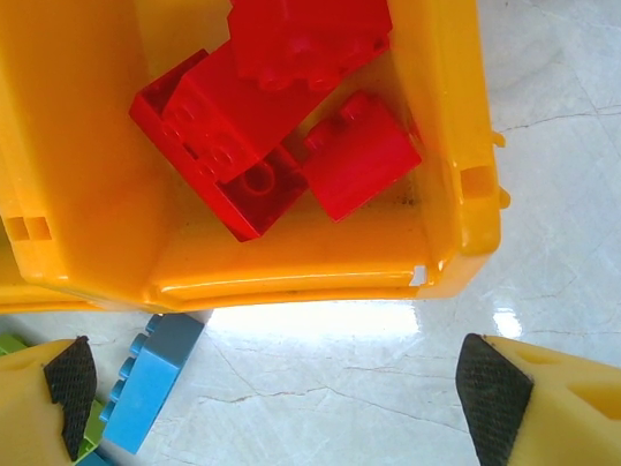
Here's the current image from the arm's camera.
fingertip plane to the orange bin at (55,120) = 5.6cm
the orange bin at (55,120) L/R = left
